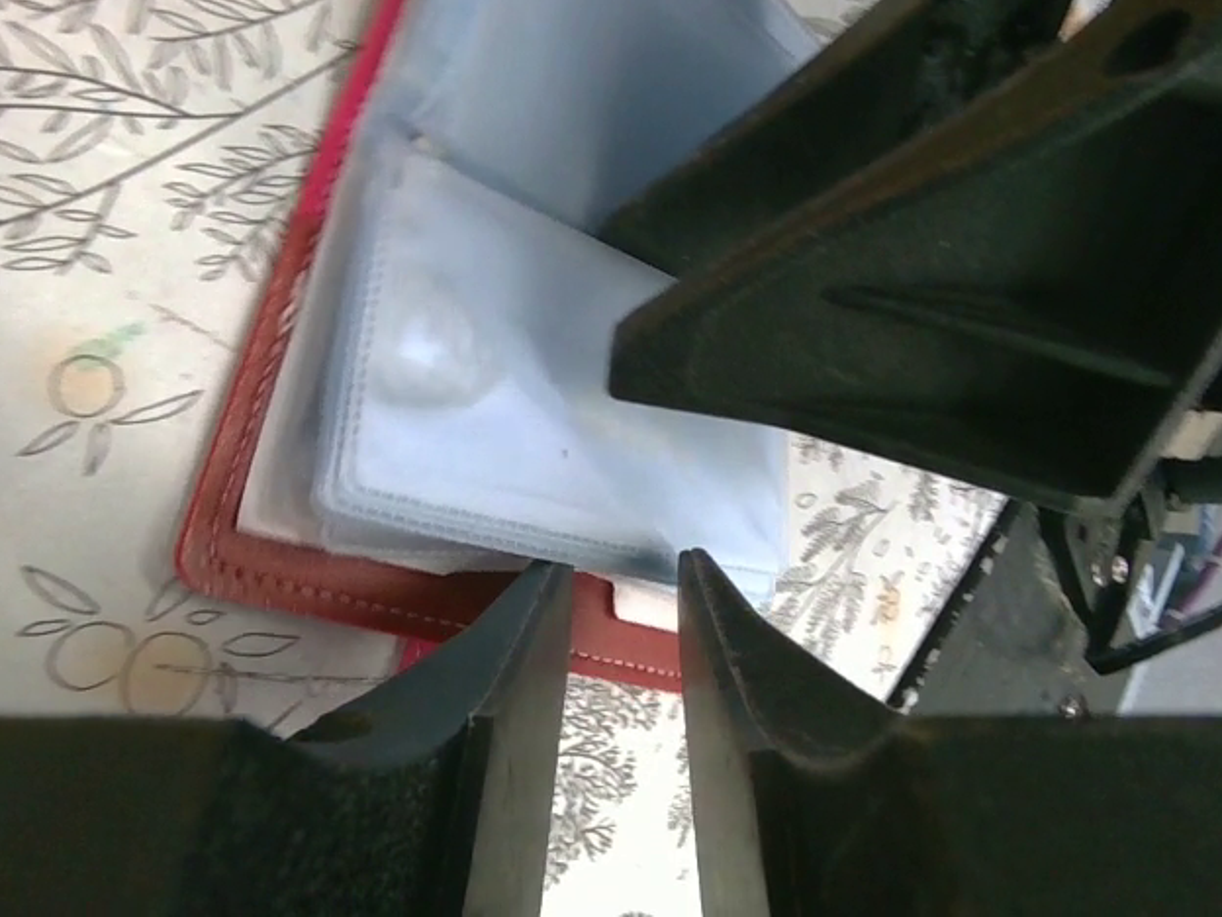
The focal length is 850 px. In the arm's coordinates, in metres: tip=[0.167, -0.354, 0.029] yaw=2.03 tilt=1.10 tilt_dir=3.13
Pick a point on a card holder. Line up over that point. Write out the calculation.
Card holder: at (480, 447)
Spot straight below the gripper: (617, 560)
Error right in the image ≈ -0.028 m
Error up in the image ≈ 0.020 m
Image right, in the arm's axes = (cos(yaw), sin(yaw)) = (cos(2.03), sin(2.03)) = (-0.443, 0.896)
Image up, in the arm's axes = (-sin(yaw), cos(yaw)) = (-0.896, -0.443)
Move = error right * image right + error up * image up = -0.028 * (-0.443, 0.896) + 0.020 * (-0.896, -0.443) = (-0.006, -0.034) m
Target = tip + move = (0.167, -0.354) + (-0.006, -0.034) = (0.161, -0.388) m
Length of the move = sqrt((-0.006)^2 + (-0.034)^2) = 0.035 m
Lined up to begin with (within 0.02 m)? 0.035 >= 0.02, so no
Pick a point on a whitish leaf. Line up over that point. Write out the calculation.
Whitish leaf: at (49, 584)
Spot straight below the gripper: (617, 560)
Error right in the image ≈ -0.083 m
Error up in the image ≈ 0.000 m
Image right, in the arm's axes = (cos(yaw), sin(yaw)) = (cos(2.03), sin(2.03)) = (-0.443, 0.896)
Image up, in the arm's axes = (-sin(yaw), cos(yaw)) = (-0.896, -0.443)
Move = error right * image right + error up * image up = -0.083 * (-0.443, 0.896) + 0.000 * (-0.896, -0.443) = (0.037, -0.074) m
Target = tip + move = (0.167, -0.354) + (0.037, -0.074) = (0.204, -0.428) m
Length of the move = sqrt(0.037^2 + (-0.074)^2) = 0.083 m
Lined up to begin with (within 0.02 m)? 0.083 >= 0.02, so no
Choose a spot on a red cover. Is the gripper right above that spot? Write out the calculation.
Red cover: at (263, 573)
Spot straight below the gripper: (617, 560)
Error right in the image ≈ -0.056 m
Error up in the image ≈ 0.000 m
Image right, in the arm's axes = (cos(yaw), sin(yaw)) = (cos(2.03), sin(2.03)) = (-0.443, 0.896)
Image up, in the arm's axes = (-sin(yaw), cos(yaw)) = (-0.896, -0.443)
Move = error right * image right + error up * image up = -0.056 * (-0.443, 0.896) + 0.000 * (-0.896, -0.443) = (0.025, -0.050) m
Target = tip + move = (0.167, -0.354) + (0.025, -0.050) = (0.192, -0.404) m
Length of the move = sqrt(0.025^2 + (-0.050)^2) = 0.056 m
Lined up (within 0.02 m)? 0.056 >= 0.02, so no
